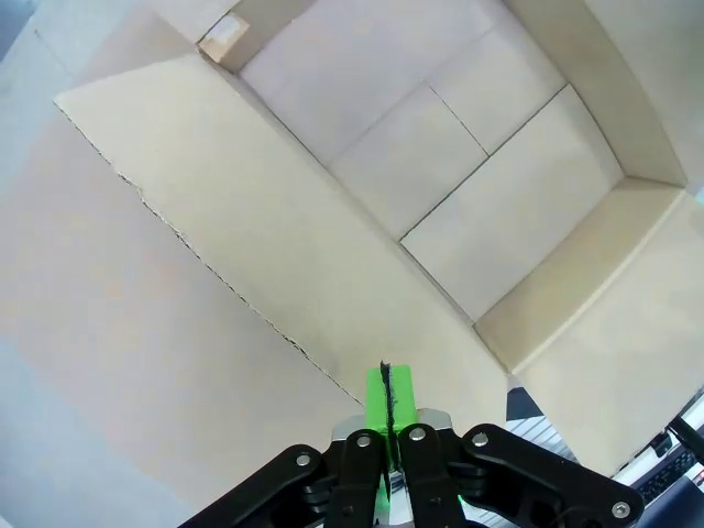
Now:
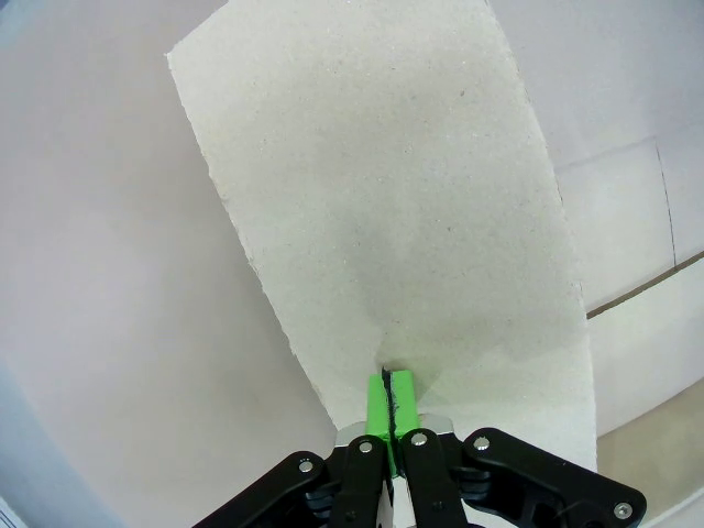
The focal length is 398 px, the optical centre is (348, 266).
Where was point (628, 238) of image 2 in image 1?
[437, 153]
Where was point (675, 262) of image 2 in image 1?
[487, 152]
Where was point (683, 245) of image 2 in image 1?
[489, 138]
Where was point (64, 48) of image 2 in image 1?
[62, 185]
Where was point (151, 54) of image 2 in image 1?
[119, 170]
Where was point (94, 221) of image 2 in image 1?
[120, 280]
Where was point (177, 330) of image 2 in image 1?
[193, 326]
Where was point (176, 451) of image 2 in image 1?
[223, 420]
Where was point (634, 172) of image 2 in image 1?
[419, 111]
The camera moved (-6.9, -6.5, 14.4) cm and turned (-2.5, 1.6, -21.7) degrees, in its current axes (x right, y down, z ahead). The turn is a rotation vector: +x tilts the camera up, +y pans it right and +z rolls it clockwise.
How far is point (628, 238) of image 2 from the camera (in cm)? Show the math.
Match in image 1: (437, 153)
Lens distortion: too large to triangulate
Estimated depth ~ 20.8 cm
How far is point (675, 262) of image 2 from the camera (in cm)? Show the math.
Match in image 1: (487, 152)
Lens distortion: too large to triangulate
Estimated depth ~ 20.9 cm
